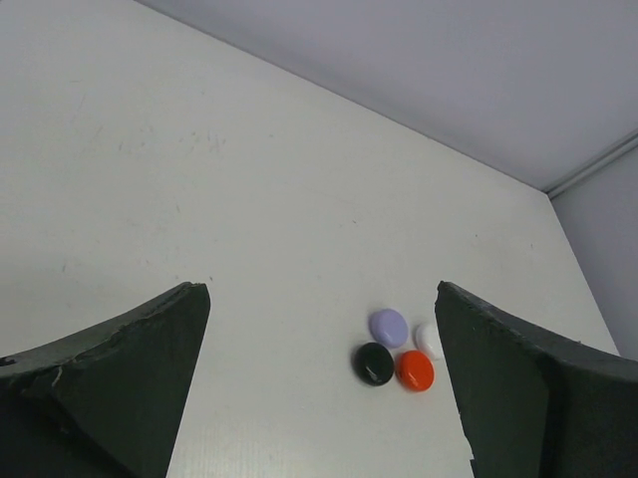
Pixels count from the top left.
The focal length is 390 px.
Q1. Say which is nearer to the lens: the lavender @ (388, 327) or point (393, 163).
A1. lavender @ (388, 327)

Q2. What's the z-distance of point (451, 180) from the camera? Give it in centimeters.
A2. 76.9

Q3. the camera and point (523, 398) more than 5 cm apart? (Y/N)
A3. Y

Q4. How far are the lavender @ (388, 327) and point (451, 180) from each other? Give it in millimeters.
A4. 412

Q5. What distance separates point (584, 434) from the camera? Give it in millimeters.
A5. 63

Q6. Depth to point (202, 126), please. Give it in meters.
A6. 0.515

